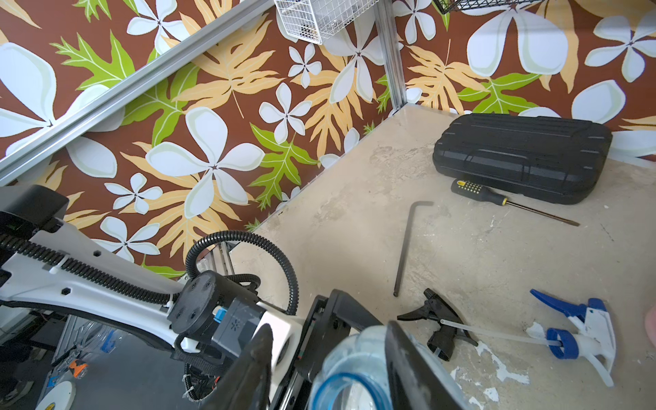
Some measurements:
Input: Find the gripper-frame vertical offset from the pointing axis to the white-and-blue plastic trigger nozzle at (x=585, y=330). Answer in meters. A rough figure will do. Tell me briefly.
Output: You'd move 0.17 meters down.
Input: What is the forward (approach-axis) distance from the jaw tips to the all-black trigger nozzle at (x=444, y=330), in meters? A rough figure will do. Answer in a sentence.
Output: Along the tool axis, the all-black trigger nozzle at (x=444, y=330) sits beyond the tool tip by 0.16 meters.
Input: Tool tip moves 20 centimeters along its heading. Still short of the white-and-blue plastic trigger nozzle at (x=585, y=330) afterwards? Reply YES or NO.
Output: NO
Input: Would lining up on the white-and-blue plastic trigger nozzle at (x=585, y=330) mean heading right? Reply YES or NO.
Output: YES
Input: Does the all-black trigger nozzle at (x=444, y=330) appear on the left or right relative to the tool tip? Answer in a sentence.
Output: To line up with the all-black trigger nozzle at (x=444, y=330), the gripper must shift right.
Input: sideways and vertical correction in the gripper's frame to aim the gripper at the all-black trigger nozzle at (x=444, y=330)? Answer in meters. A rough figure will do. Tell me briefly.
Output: You'd move 0.17 meters right and 0.21 meters down.
